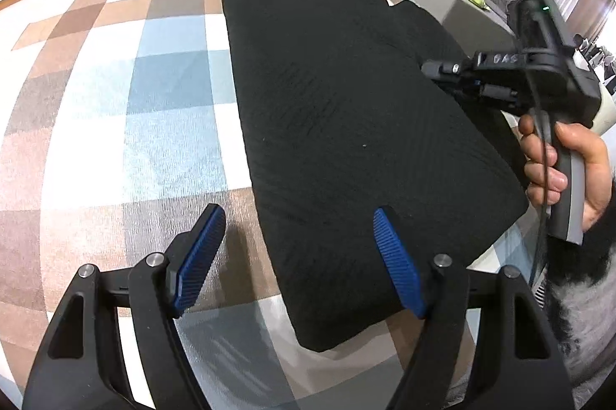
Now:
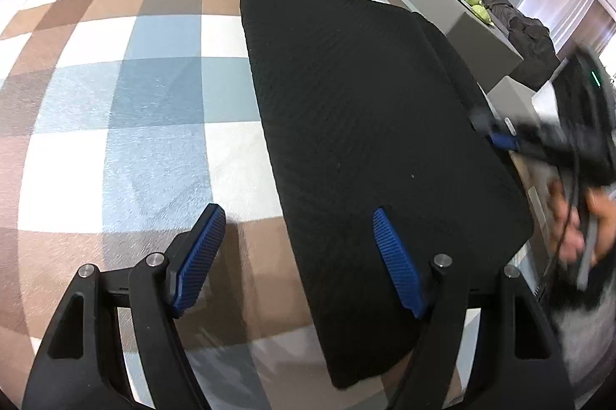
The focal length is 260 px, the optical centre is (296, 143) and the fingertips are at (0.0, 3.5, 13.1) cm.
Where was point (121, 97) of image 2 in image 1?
[136, 88]
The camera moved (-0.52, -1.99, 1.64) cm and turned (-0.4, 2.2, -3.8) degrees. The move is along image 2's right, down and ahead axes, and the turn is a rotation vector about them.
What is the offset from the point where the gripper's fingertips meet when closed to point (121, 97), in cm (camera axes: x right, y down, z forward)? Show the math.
Same point in image 1: (136, 88)
Lens distortion: too large to triangulate
Depth ≈ 14.6 cm
Right of the camera ≈ -11.9 cm
Down from the camera ≈ -3.2 cm
From the fingertips = (right, down, depth) − fingertips = (-11.9, -3.2, 14.6) − (0.0, 3.5, 13.1) = (-11.9, -6.7, 1.5) cm
Between the fingers? no
